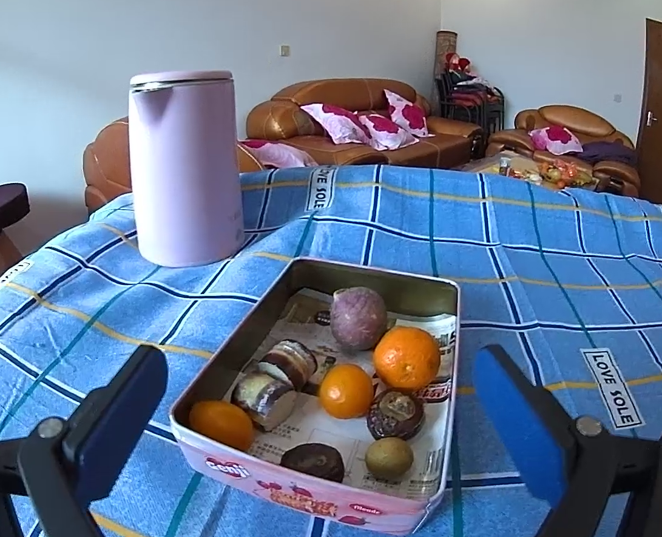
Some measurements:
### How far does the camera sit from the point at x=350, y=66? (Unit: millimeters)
roughly 2994mm

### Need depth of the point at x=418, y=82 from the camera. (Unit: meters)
roughly 3.81m

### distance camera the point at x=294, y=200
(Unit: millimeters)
roughly 503mm

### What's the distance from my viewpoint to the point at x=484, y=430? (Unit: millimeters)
roughly 222mm

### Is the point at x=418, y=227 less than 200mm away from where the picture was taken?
no

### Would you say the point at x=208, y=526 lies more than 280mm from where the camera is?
no

